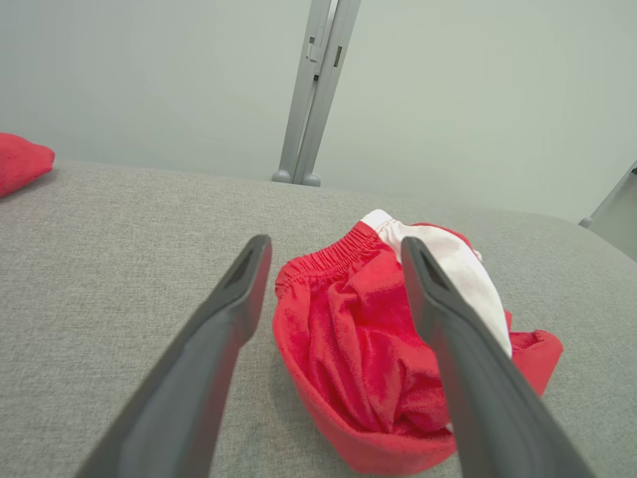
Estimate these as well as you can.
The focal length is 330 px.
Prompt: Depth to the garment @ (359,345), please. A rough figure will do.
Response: Approx. 6in.

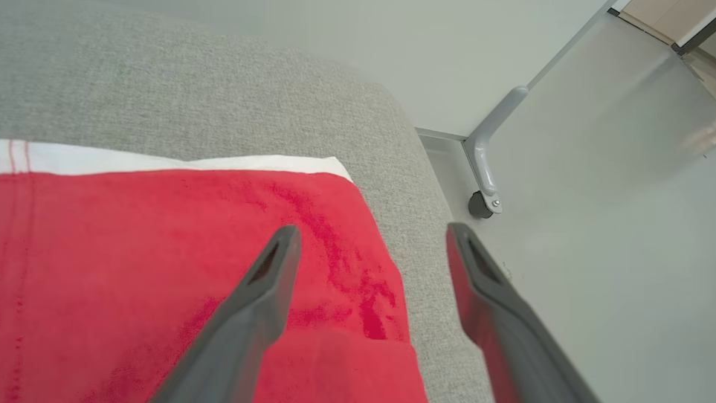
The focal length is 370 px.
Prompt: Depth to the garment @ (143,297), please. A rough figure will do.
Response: Approx. 5in.

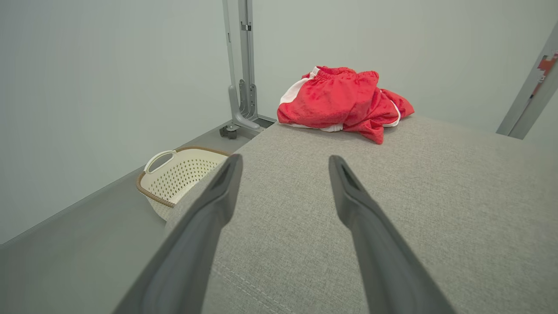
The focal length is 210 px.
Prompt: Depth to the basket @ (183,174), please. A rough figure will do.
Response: Approx. 29in.

